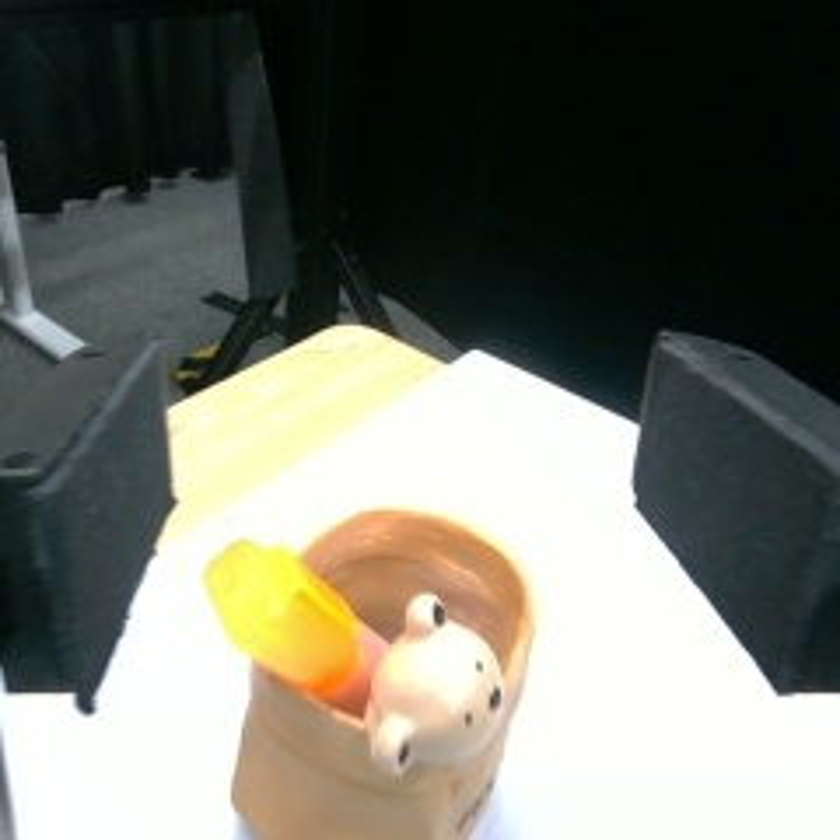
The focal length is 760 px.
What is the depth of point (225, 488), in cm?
36.5
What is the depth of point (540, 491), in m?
0.36
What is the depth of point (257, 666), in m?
0.18
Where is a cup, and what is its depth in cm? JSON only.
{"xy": [313, 778], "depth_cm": 18.1}
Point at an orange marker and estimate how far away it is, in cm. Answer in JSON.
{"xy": [285, 617], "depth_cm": 15.7}
